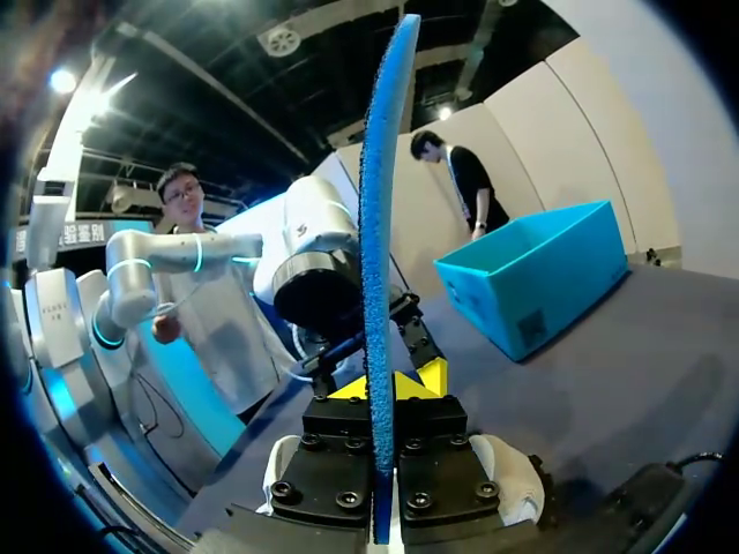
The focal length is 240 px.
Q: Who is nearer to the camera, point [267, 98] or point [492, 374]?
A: Point [492, 374]
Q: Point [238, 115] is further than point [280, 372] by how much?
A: About 1970mm
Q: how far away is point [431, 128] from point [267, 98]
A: About 3048mm
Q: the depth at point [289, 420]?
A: About 457mm
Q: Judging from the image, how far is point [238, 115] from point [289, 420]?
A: About 4471mm
